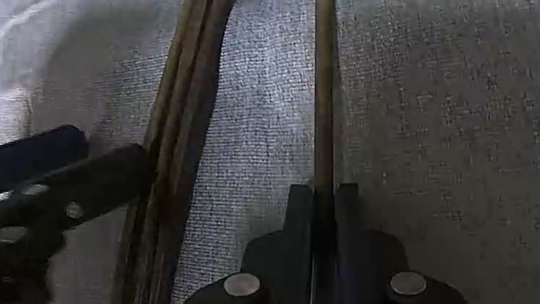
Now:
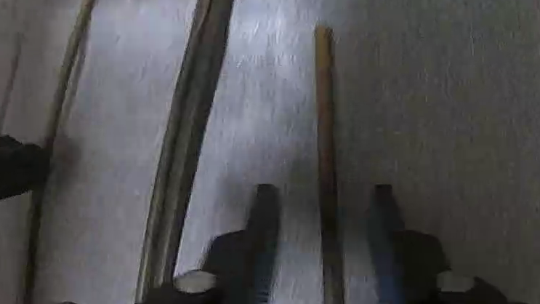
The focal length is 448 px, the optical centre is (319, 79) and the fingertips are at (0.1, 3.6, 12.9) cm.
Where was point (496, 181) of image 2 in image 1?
[508, 195]
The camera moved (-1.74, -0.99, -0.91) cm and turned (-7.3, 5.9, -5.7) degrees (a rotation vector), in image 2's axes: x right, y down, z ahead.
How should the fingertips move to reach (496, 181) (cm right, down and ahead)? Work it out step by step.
Match in image 1: (508, 195)
Lens distortion: noticeable, but triangulation still works here
Without the rotation = (508, 195) rotated by (7.3, -5.9, 5.7) degrees = (443, 148)
Shift in x = 443 - 496 = -53 px
Pixels from centre = 443 - 319 = 124 px
Depth = (focal length · move right - pixels from centre · move ahead) / shift = (448 · (-1.74) - 124 · (-0.91)) / (-53) = (-779.52 - (-112.84)) / (-53) = -666.68 / (-53) = 12.6 cm
Right of the camera ≈ 5.4 cm
Down from the camera ≈ 3.1 cm
Offset = (right, down, depth) - fingertips = (5.4, 3.1, 12.6) - (0.1, 3.6, 12.9) = (5.3, -0.5, -0.3) cm
Would closing now pinch that exact spot? no
